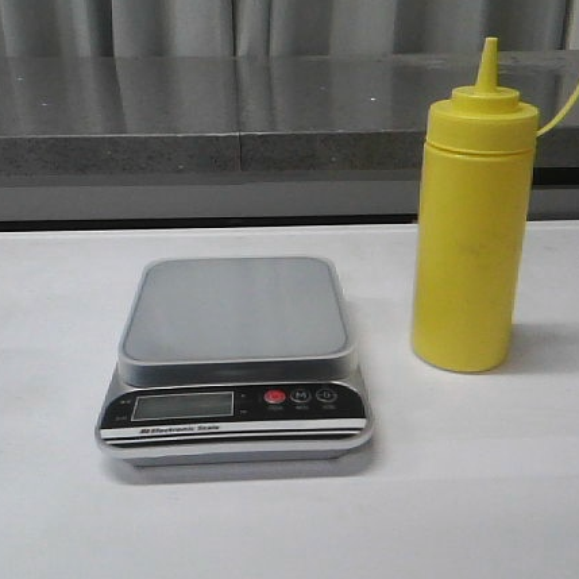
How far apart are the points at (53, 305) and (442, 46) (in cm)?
98.8
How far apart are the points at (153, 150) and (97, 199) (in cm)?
8.4
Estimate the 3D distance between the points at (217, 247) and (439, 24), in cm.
85.8
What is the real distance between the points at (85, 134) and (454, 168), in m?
0.383
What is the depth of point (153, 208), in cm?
67.0
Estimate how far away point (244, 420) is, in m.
0.347
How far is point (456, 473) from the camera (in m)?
0.339
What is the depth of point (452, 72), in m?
1.268
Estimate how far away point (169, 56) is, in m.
1.252
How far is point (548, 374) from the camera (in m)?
0.419
